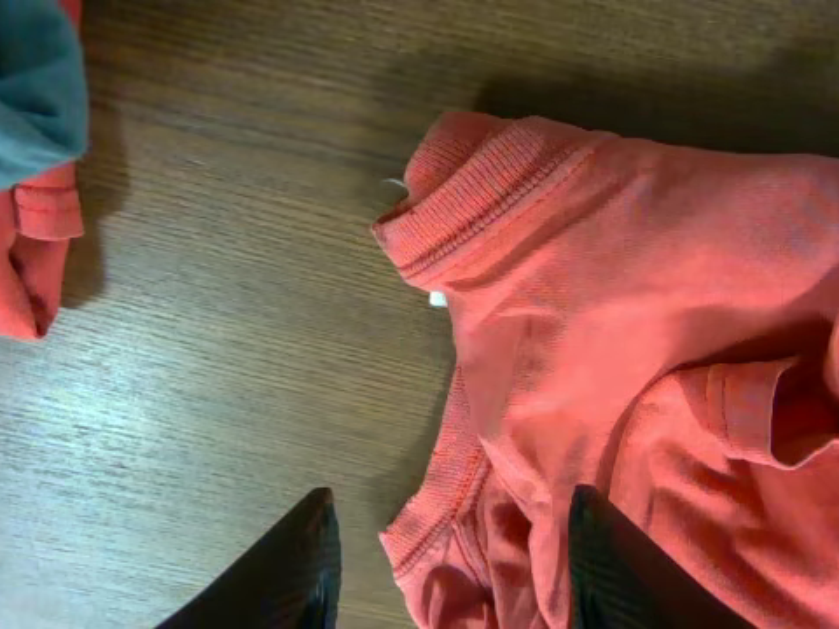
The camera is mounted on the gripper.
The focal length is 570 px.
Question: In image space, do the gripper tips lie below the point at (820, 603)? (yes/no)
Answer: No.

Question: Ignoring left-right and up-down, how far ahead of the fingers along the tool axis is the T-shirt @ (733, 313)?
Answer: 6.4 cm.

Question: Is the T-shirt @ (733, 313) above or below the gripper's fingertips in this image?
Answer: Above.

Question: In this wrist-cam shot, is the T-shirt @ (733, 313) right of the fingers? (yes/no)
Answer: Yes.

